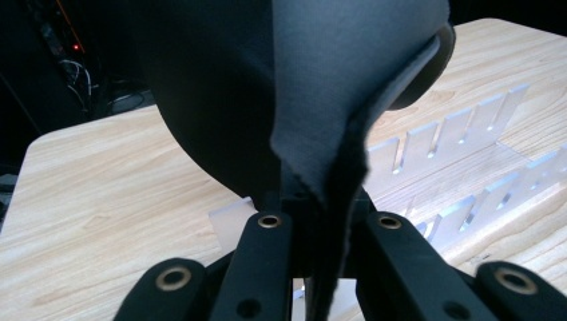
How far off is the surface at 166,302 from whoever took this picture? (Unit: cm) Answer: 5.1
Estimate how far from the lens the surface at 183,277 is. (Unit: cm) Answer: 5.8
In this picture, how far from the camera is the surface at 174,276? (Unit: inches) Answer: 2.3
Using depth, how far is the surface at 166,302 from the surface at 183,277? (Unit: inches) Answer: 0.3
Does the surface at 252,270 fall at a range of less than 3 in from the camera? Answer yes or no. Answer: yes
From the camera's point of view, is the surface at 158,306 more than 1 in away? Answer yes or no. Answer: yes
